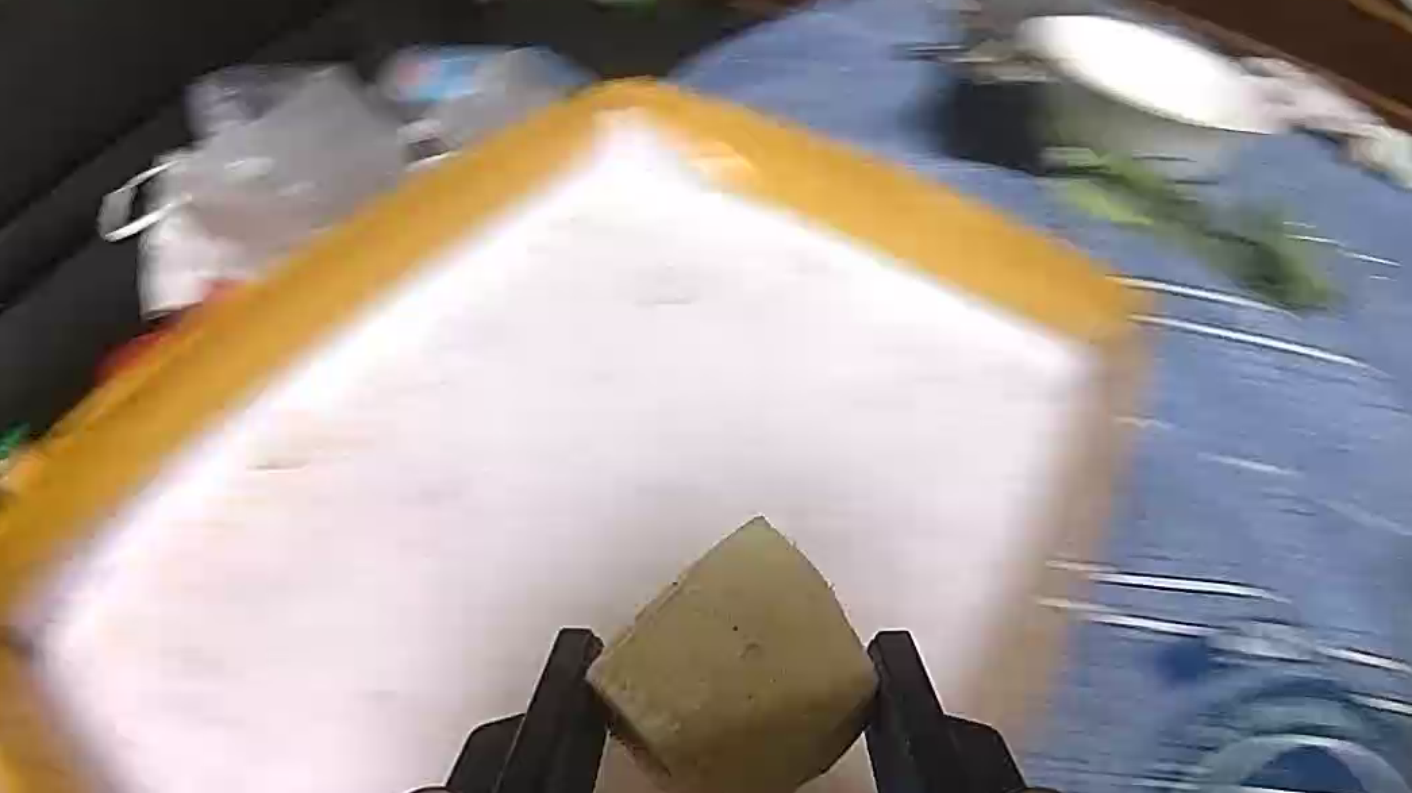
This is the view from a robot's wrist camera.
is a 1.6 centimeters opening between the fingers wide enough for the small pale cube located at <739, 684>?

no

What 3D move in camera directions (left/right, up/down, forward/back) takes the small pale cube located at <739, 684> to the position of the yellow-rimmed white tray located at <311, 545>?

left 12.0 centimeters / up 0.0 centimeters / forward 11.2 centimeters

